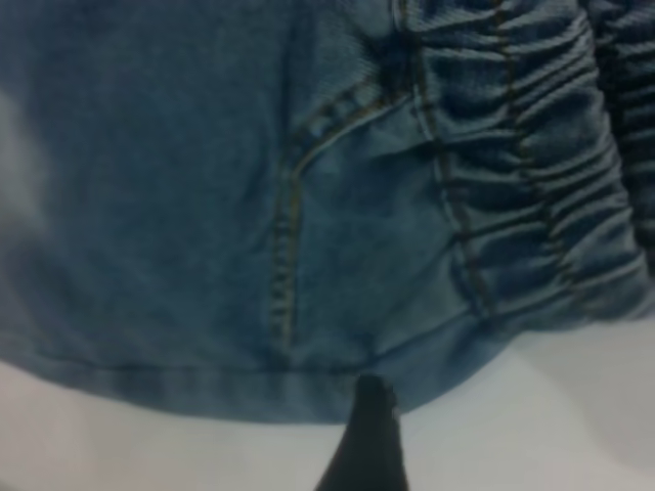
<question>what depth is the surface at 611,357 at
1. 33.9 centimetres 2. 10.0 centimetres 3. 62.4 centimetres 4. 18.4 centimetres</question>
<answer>4</answer>
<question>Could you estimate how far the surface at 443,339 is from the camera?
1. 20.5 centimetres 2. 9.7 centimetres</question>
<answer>1</answer>
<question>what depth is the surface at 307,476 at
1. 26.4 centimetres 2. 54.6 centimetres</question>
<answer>1</answer>
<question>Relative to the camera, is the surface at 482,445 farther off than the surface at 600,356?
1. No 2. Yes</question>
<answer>2</answer>
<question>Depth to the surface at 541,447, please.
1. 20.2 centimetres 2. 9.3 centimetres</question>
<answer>1</answer>
